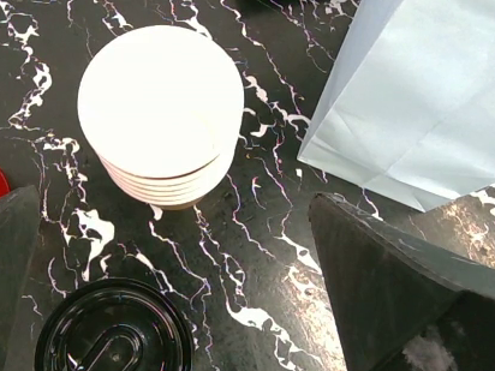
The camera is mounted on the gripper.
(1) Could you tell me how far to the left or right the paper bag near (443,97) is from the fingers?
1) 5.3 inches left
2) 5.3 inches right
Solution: 2
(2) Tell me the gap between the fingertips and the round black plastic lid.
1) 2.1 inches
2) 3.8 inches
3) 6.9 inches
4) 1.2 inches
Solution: 3
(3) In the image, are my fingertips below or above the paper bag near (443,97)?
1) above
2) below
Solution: 2
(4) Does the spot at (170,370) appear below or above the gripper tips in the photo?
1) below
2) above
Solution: 1
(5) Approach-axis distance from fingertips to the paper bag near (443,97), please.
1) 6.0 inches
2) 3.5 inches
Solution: 2
